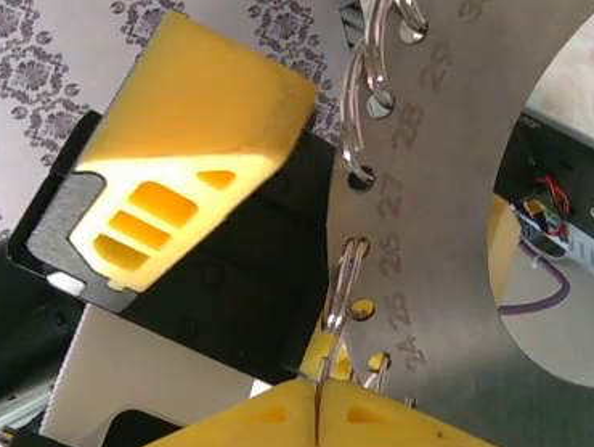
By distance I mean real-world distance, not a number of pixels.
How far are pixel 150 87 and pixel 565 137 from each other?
39.2 centimetres

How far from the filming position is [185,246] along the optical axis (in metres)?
0.12

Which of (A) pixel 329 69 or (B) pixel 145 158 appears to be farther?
(A) pixel 329 69

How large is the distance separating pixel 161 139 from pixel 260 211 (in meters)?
0.07

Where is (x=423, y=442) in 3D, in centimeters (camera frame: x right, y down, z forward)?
(1.4, 2.5, 7.3)

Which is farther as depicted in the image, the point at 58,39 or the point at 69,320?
the point at 58,39

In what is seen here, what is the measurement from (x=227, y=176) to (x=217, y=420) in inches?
1.55

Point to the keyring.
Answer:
[443,151]

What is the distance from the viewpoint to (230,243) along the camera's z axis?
6.62 inches

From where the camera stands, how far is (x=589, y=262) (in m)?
0.49

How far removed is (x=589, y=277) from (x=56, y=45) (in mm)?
536

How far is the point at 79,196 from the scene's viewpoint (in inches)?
4.55

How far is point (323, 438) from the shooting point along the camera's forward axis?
2.95 inches

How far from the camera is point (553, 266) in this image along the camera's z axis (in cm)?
53.9

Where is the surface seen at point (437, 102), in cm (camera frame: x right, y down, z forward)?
(2.1, -1.8, 9.3)

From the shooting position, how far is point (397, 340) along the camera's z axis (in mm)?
108

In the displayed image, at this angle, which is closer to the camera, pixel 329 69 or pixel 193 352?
pixel 193 352

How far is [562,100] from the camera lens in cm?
42.0
